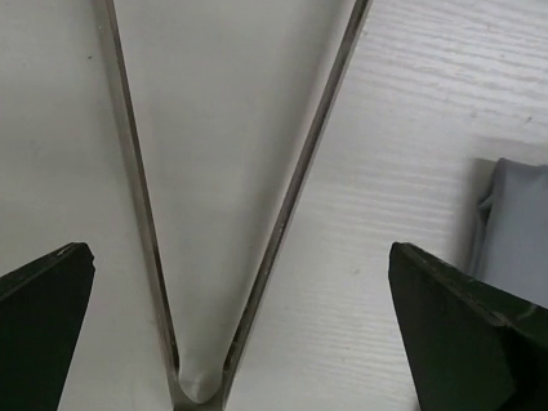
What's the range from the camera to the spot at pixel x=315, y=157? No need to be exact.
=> The spot at pixel x=315, y=157 appears at a camera distance of 8 inches.
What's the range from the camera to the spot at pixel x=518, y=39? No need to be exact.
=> The spot at pixel x=518, y=39 appears at a camera distance of 8 inches.
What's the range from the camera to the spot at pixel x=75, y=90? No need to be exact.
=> The spot at pixel x=75, y=90 appears at a camera distance of 8 inches.
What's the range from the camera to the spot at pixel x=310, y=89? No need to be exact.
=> The spot at pixel x=310, y=89 appears at a camera distance of 8 inches.
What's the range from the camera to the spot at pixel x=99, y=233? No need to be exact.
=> The spot at pixel x=99, y=233 appears at a camera distance of 8 inches.
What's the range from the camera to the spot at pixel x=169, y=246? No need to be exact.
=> The spot at pixel x=169, y=246 appears at a camera distance of 9 inches.
